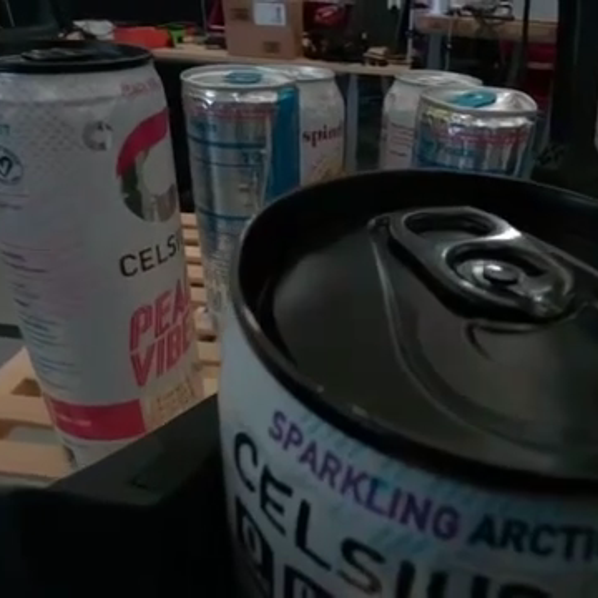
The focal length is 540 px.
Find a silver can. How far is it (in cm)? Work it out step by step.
Pixel: (479, 118)
Endpoints: (418, 124), (532, 134)
Apparent size = √((532 − 418)² + (134 − 124)²) = 114 px
Real size ≈ 4.8 cm
Depth = focal length × real size ÷ apparent size = 540 × 4.8 ÷ 114 = 22.7 cm
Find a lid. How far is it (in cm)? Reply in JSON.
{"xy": [35, 57], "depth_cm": 13.5}
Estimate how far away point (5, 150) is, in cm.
13.6
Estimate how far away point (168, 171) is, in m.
0.165
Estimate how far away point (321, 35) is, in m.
2.702
